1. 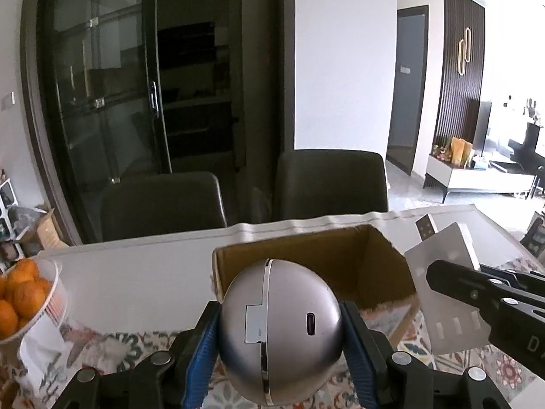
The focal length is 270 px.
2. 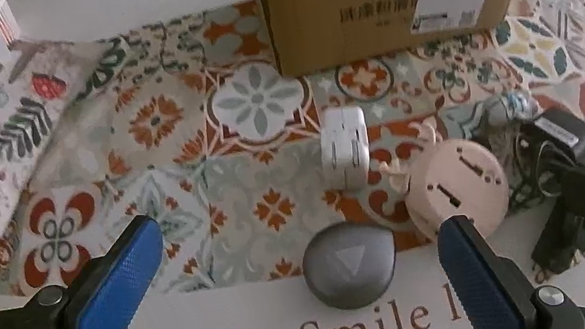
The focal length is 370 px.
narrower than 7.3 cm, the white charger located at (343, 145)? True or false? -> true
